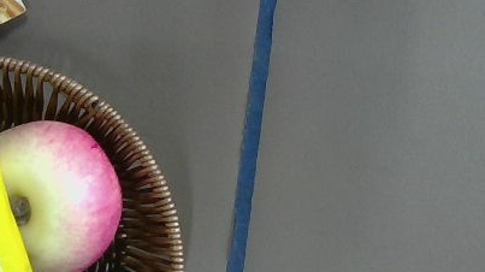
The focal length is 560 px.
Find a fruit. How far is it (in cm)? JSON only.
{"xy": [61, 182], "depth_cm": 26.1}
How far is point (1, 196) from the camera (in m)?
0.214
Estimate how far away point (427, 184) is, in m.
0.335
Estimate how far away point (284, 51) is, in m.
0.338
